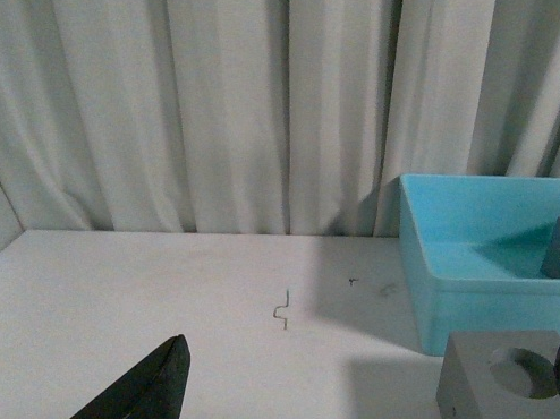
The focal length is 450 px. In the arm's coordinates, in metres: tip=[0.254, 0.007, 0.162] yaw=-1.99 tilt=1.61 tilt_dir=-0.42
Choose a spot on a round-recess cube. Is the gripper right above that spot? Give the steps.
Round-recess cube: at (511, 407)
Going straight down, the gripper lands: below the picture
Gap right in the picture ≈ 0.127 m
Gap up in the picture ≈ 0.139 m
Picture right, in the arm's axes = (cos(yaw), sin(yaw)) = (cos(-1.99), sin(-1.99)) = (-0.407, -0.913)
Picture up, in the arm's axes = (-sin(yaw), cos(yaw)) = (0.913, -0.407)
Move = gap right · picture right + gap up · picture up = 0.127 · (-0.407, -0.913) + 0.139 · (0.913, -0.407) = (0.075, -0.173) m
New position = tip + move = (0.254, 0.007) + (0.075, -0.173) = (0.329, -0.166) m
Distance to move = √(0.075² + (-0.173)²) = 0.189 m
Lined up (within 0.02 m)? 0.189 ≥ 0.02, so no
